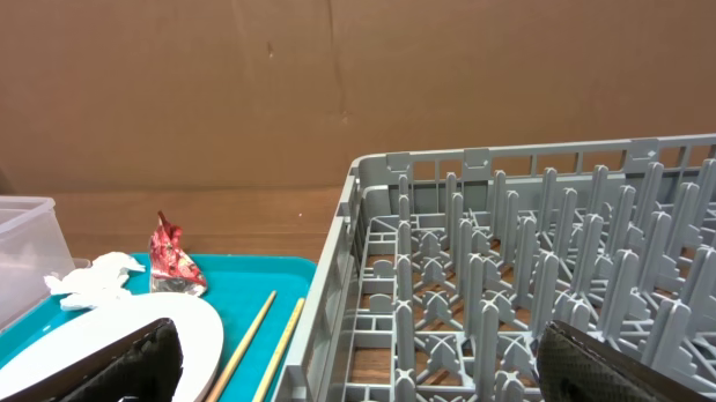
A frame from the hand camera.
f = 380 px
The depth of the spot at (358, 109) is 23.2 in.
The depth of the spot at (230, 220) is 22.8 in.
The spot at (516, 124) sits 22.1 in from the camera.
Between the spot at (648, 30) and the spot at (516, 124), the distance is 7.6 in.
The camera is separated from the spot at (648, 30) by 19.1 in.
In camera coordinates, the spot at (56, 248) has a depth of 17.2 in.
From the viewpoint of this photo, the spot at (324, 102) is 23.4 in away.
